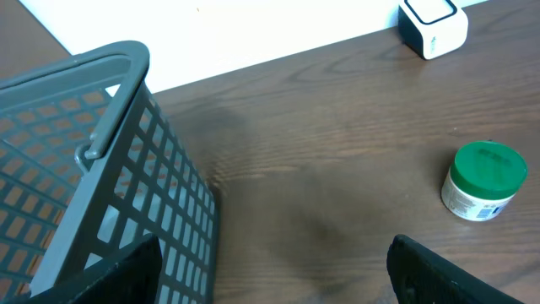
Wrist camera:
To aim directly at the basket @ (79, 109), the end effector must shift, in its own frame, down.
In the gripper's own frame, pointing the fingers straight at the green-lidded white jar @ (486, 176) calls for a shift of 23.3 cm to the right and 8.0 cm down.
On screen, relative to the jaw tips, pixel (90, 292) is lower.
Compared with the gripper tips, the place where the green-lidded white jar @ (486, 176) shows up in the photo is higher.
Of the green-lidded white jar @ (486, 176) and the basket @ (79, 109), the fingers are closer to the green-lidded white jar.
